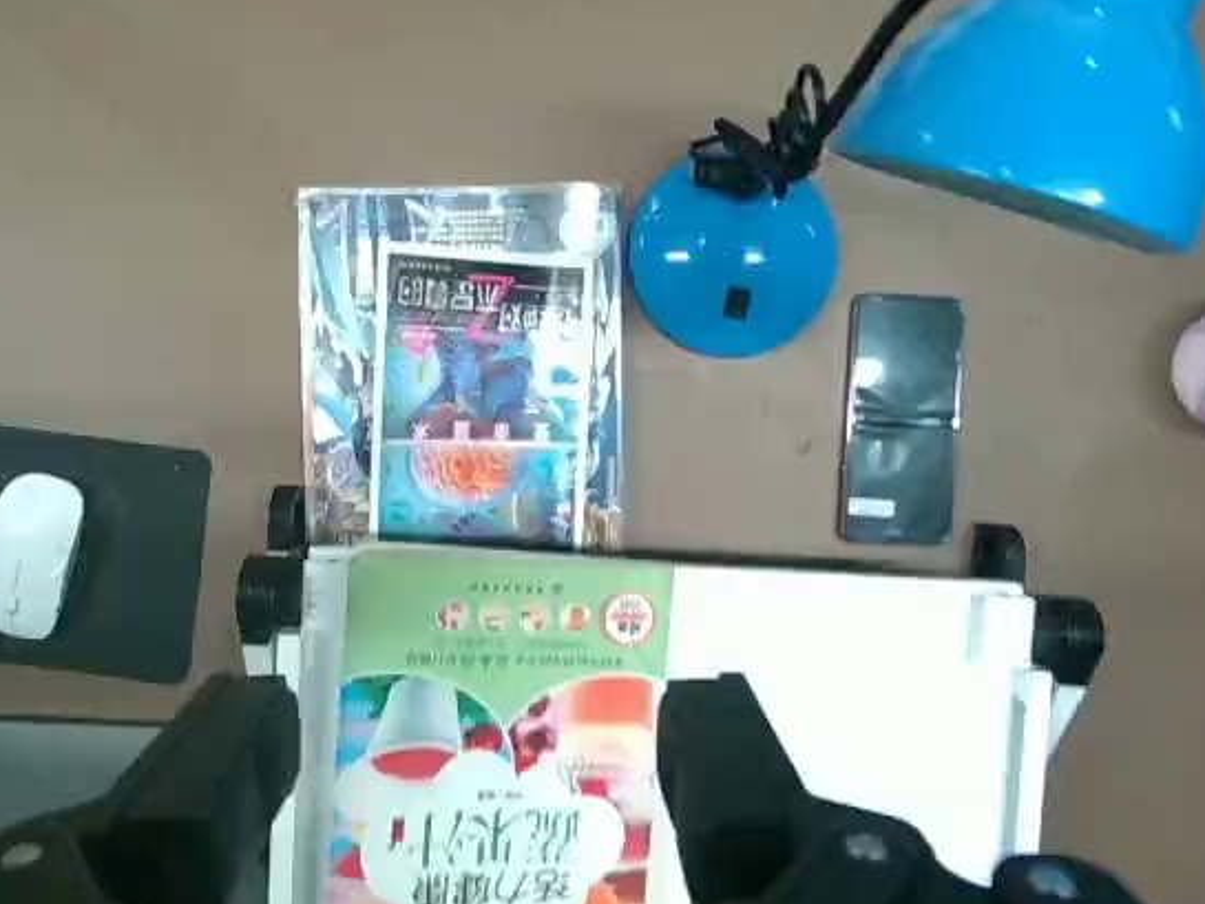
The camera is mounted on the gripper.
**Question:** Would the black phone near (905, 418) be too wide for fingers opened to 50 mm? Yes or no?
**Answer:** Yes.

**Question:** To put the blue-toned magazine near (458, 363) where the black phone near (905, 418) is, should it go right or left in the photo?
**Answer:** Right.

